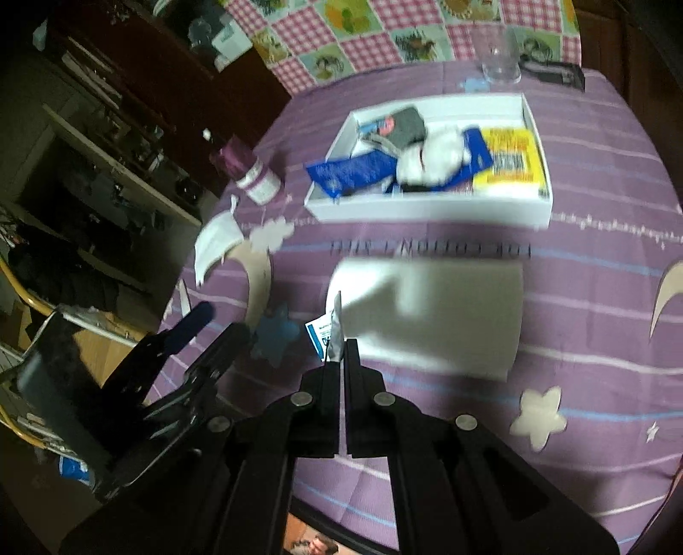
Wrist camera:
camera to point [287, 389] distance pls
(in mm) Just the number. 257
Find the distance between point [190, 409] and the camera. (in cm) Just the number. 11.9
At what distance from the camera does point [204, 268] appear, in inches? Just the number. 16.6
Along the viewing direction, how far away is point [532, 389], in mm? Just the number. 147
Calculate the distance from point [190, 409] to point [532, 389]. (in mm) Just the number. 234
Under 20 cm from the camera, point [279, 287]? no
